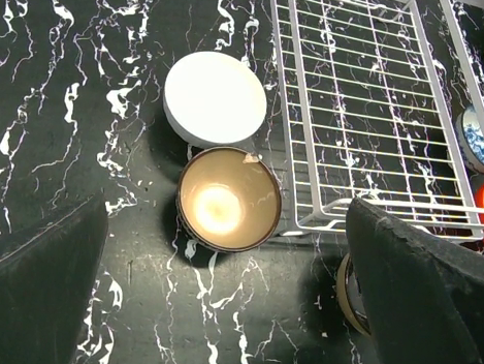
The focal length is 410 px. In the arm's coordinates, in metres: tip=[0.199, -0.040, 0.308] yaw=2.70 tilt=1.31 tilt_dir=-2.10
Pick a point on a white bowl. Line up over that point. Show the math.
White bowl: at (215, 101)
Where the gripper would land: (132, 285)
Error right in the picture ≈ 0.064 m
Error up in the picture ≈ 0.190 m
Picture right, in the arm's axes = (cos(yaw), sin(yaw)) = (cos(2.70), sin(2.70)) = (-0.904, 0.427)
Picture up, in the arm's axes = (-sin(yaw), cos(yaw)) = (-0.427, -0.904)
Move = error right × picture right + error up × picture up = 0.064 × (-0.904, 0.427) + 0.190 × (-0.427, -0.904) = (-0.139, -0.144) m
Target = tip + move = (0.199, -0.040) + (-0.139, -0.144) = (0.060, -0.184) m
Length of the move = √((-0.139)² + (-0.144)²) = 0.200 m
Lined up to begin with (within 0.02 m)? 0.200 ≥ 0.02, so no
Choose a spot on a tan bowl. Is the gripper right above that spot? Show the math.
Tan bowl: at (229, 196)
Where the gripper would land: (132, 285)
Error right in the picture ≈ 0.097 m
Error up in the picture ≈ 0.099 m
Picture right, in the arm's axes = (cos(yaw), sin(yaw)) = (cos(2.70), sin(2.70)) = (-0.904, 0.427)
Picture up, in the arm's axes = (-sin(yaw), cos(yaw)) = (-0.427, -0.904)
Move = error right × picture right + error up × picture up = 0.097 × (-0.904, 0.427) + 0.099 × (-0.427, -0.904) = (-0.130, -0.048) m
Target = tip + move = (0.199, -0.040) + (-0.130, -0.048) = (0.069, -0.088) m
Length of the move = √((-0.130)² + (-0.048)²) = 0.139 m
Lined up (within 0.02 m)? 0.139 ≥ 0.02, so no
